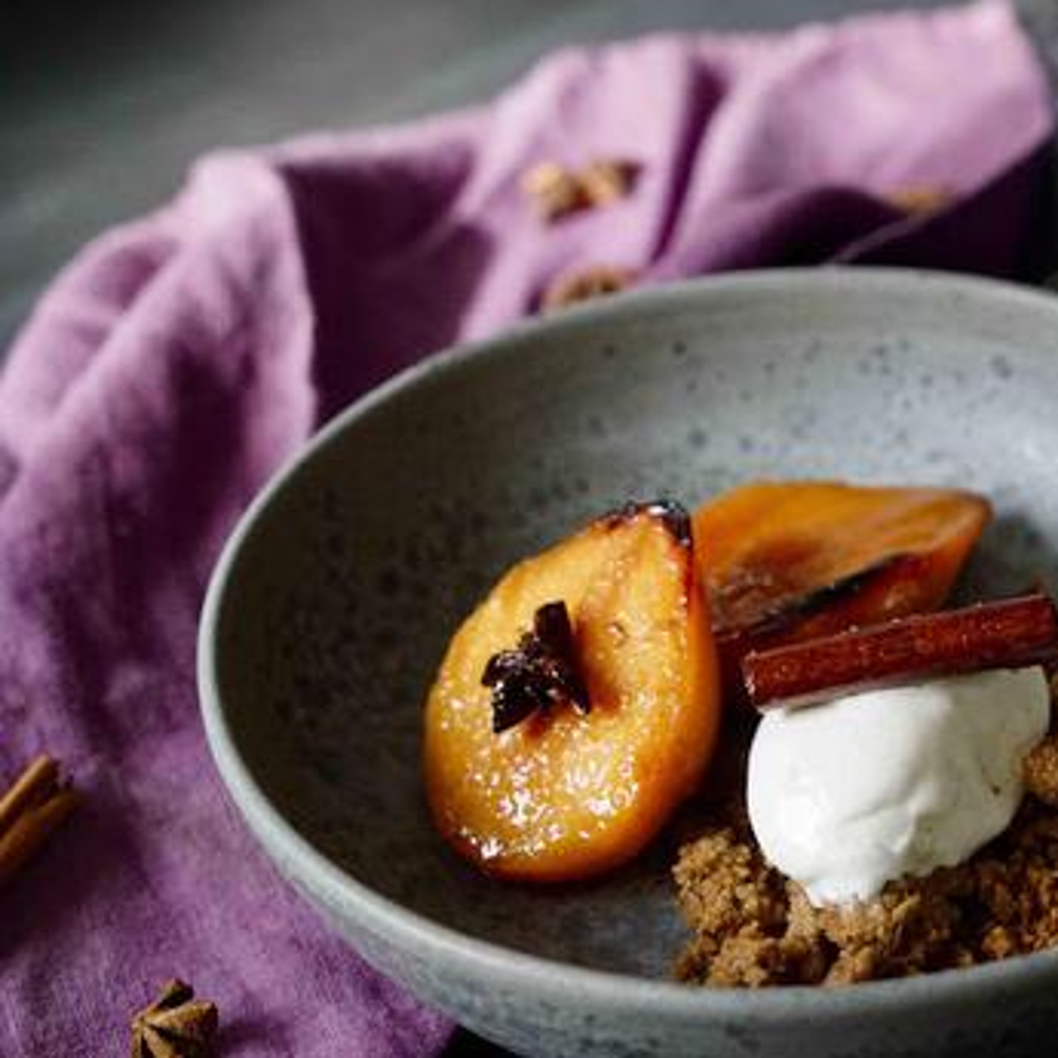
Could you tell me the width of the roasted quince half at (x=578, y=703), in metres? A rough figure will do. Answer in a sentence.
In reality, the roasted quince half at (x=578, y=703) is 0.05 m wide.
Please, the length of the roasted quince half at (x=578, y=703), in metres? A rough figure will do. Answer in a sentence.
The longest visible dimension of the roasted quince half at (x=578, y=703) is 0.07 m.
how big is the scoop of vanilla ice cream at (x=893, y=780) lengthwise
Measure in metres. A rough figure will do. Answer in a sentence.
The overall length of the scoop of vanilla ice cream at (x=893, y=780) works out to 0.05 m.
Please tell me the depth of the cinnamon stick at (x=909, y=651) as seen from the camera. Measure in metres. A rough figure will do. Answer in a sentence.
Seen from the camera, the cinnamon stick at (x=909, y=651) lies at a depth of 0.54 m.
